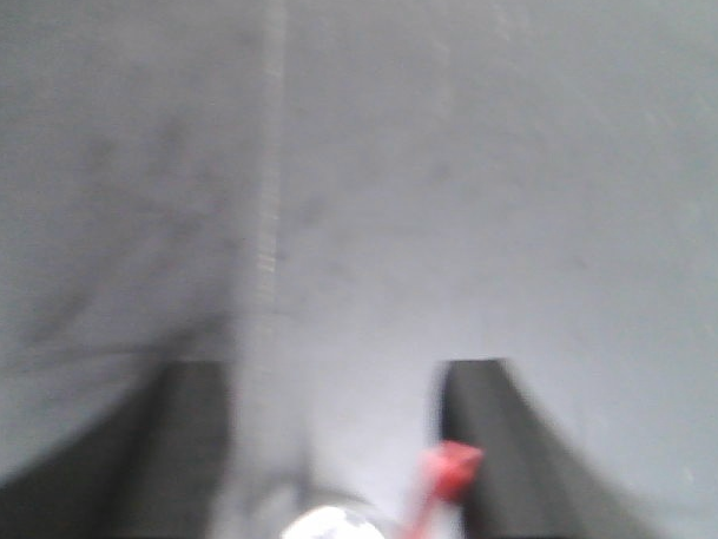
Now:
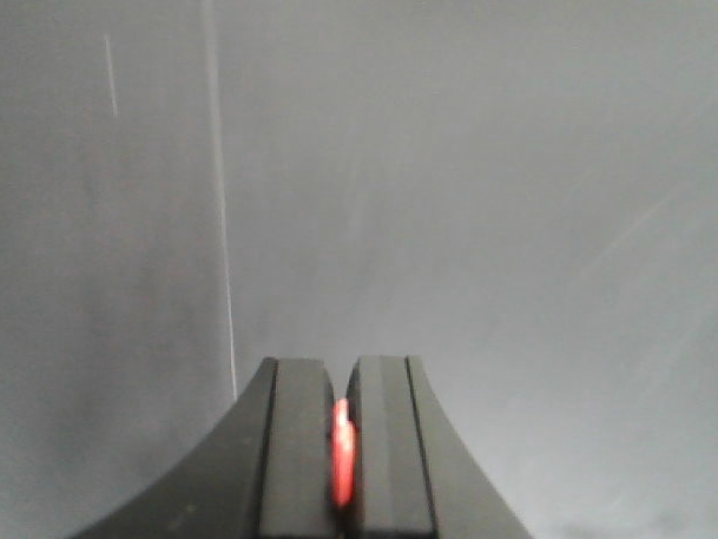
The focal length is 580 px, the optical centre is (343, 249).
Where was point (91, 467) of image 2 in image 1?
[29, 315]
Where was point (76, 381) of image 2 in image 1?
[12, 192]
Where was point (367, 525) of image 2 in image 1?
moved
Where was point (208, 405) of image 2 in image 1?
[201, 256]
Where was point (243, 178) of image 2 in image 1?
out of view
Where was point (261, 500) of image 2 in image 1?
on the gripper
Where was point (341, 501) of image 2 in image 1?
moved
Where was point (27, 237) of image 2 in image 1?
out of view
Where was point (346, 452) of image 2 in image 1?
moved
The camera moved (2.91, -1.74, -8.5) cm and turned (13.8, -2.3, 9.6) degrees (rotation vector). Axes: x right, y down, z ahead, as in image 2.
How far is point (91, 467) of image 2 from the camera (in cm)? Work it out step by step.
In image 1: (29, 315)
Lens distortion: small
With the camera's turn undone = (29, 315) rotated by (-13.8, 2.3, -9.6) degrees = (66, 514)
Shift in y = 514 - 467 = 47 px
Pixels from centre = 514 - 249 = 265 px
Depth = (focal length × move down - pixels from centre × move ahead) / shift = (580 × (-1.74) - 265 × (-8.5)) / 47 = (-1009.2 - (-2252.5)) / 47 = 1243.3 / 47 = 26.5 cm
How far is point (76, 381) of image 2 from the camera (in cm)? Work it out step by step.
In image 1: (12, 192)
Lens distortion: small
With the camera's turn undone = (12, 192) rotated by (-13.8, 2.3, -9.6) degrees = (44, 386)
Shift in x = 44 - 76 = -32 px
Pixels from centre = 44 - 343 = -299 px
Depth = (focal length × move right - pixels from centre × move ahead) / shift = (580 × 2.91 - (-299) × (-8.5)) / (-32) = (1687.8 - 2541.5) / (-32) = -853.7 / (-32) = 26.7 cm
